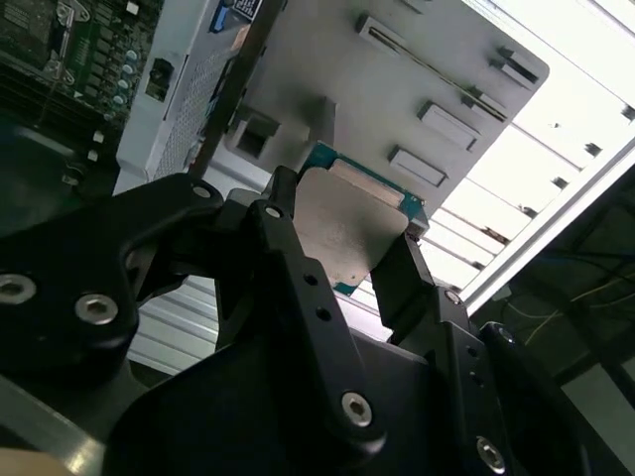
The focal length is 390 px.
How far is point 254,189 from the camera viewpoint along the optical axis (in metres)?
0.41

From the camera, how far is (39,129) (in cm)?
35.8

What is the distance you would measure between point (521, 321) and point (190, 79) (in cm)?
166.8

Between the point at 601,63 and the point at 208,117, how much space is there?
34.0 centimetres

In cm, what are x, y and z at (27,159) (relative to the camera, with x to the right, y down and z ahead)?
(-24.6, -6.6, 33.1)

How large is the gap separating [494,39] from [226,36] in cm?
21.7

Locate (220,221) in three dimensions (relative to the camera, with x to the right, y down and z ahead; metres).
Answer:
(-0.025, -0.004, 0.104)

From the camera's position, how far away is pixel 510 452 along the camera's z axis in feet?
0.23

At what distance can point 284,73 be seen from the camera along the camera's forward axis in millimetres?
338

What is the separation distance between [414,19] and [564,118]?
0.552 feet

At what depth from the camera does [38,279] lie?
60mm

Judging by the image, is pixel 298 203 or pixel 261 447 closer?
pixel 261 447

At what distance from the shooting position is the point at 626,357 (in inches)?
48.97

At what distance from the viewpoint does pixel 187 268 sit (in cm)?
10.2

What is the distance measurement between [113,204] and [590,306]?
1806 mm

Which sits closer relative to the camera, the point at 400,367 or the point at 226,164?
the point at 400,367

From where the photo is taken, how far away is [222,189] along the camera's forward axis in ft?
1.33

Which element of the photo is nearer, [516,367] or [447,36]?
[516,367]

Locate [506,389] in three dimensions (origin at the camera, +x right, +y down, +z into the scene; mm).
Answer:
(49, 39, 99)

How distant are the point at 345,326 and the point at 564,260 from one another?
5.088 ft

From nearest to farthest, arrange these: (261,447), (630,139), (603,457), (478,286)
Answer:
1. (261,447)
2. (603,457)
3. (630,139)
4. (478,286)

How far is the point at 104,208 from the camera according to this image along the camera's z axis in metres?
0.08

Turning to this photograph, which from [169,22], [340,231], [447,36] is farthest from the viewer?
[447,36]
